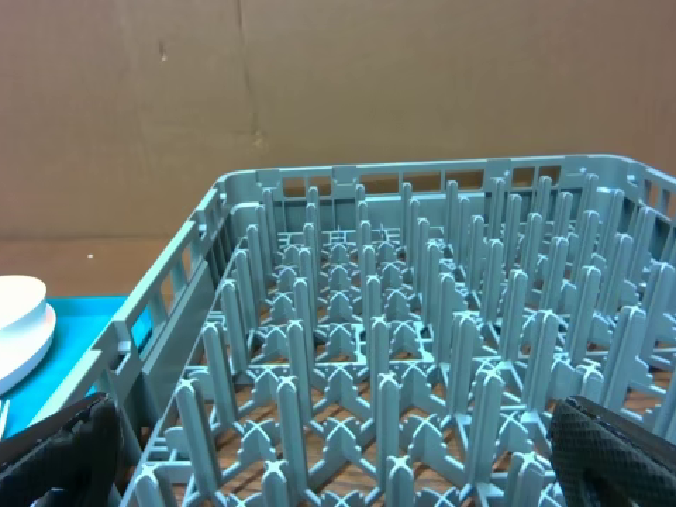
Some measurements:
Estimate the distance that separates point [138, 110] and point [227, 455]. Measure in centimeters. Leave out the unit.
45.4
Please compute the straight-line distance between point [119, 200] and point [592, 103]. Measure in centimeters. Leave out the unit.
62.5
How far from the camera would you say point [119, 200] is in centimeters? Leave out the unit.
62.9
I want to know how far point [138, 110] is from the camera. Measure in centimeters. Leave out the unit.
57.3
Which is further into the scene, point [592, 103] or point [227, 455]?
point [592, 103]
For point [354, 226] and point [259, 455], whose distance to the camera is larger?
point [354, 226]
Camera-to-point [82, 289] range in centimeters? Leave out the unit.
52.6
